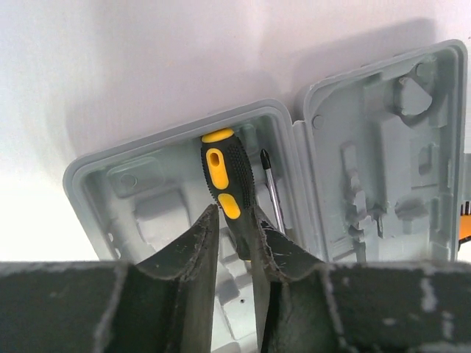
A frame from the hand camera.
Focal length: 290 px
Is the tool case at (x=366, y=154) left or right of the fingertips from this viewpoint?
right
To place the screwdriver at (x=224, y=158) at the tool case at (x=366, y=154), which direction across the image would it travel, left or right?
right
